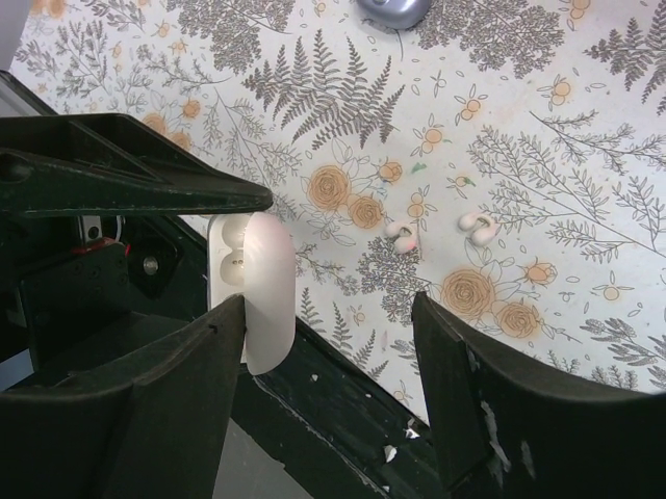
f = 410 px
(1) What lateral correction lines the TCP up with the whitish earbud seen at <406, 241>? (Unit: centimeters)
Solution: Right: 5.9 cm.
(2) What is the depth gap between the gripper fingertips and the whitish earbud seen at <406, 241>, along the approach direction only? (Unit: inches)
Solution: About 5.4 in.
